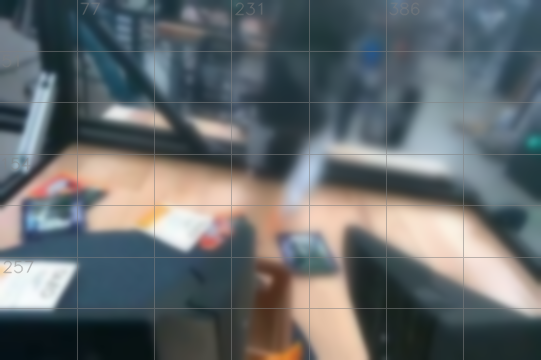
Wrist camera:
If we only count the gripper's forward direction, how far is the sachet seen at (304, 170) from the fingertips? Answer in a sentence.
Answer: Along where the gripper points, the separation between its tips and the sachet seen at (304, 170) is 102 mm.
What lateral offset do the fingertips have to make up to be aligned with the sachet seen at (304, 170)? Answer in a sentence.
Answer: Centering the tool tip on the sachet seen at (304, 170) calls for a sideways translation of 13 mm right.
